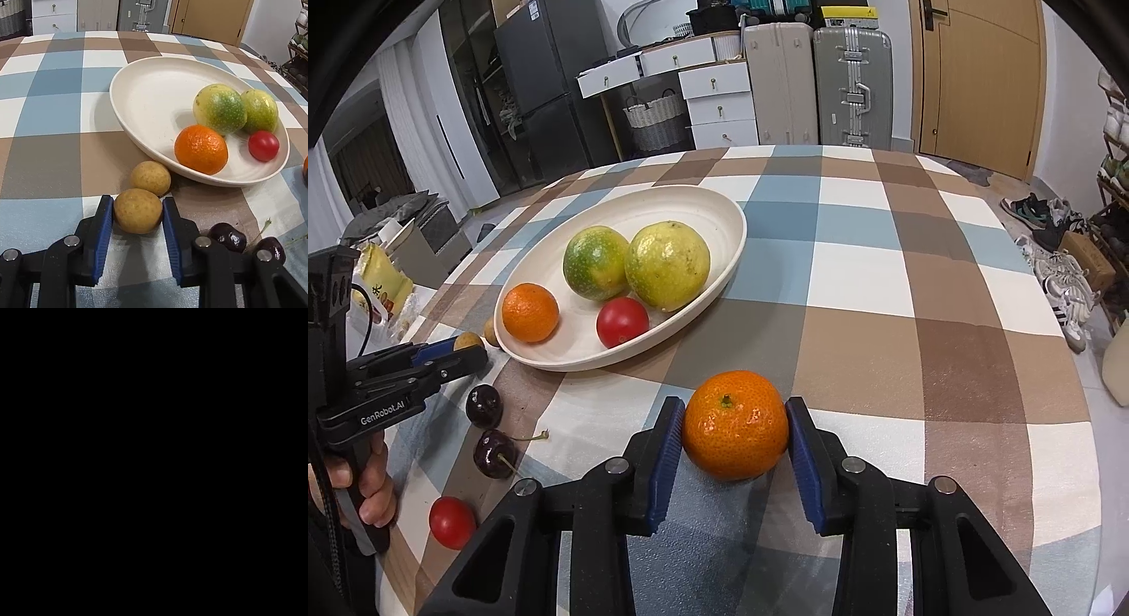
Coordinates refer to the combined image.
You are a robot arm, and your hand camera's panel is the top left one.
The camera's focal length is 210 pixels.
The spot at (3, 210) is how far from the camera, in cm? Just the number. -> 13
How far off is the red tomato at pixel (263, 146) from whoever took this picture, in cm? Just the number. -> 19
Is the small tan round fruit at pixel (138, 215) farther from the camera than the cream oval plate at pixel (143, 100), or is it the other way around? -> cream oval plate
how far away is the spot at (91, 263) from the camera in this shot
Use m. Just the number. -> 0.07
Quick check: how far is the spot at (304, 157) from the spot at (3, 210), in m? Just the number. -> 0.36
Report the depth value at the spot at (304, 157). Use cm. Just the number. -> 25
